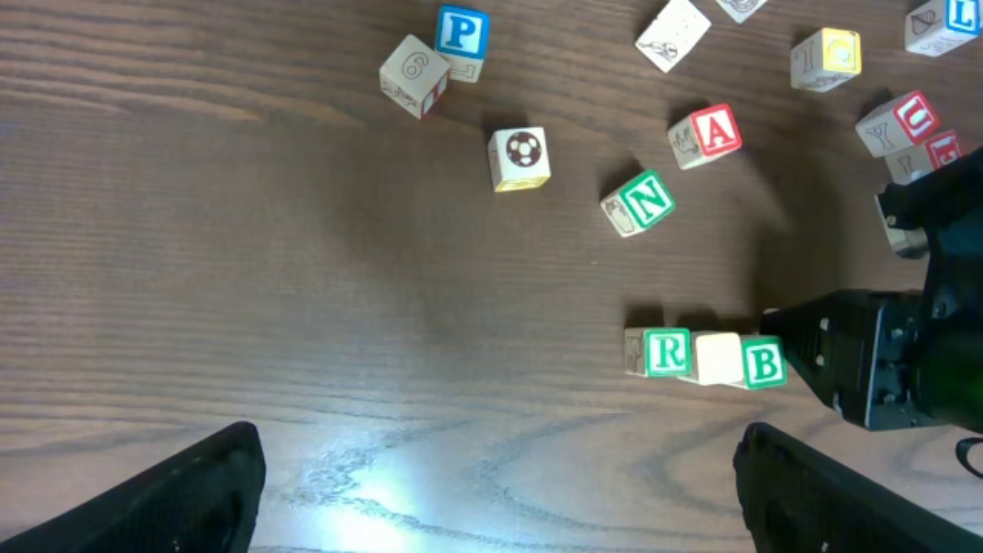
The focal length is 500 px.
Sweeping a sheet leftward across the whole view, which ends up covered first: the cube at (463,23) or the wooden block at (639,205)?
the wooden block
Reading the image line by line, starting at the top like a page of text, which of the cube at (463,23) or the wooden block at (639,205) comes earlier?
the cube
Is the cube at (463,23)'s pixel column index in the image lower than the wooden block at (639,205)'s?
yes
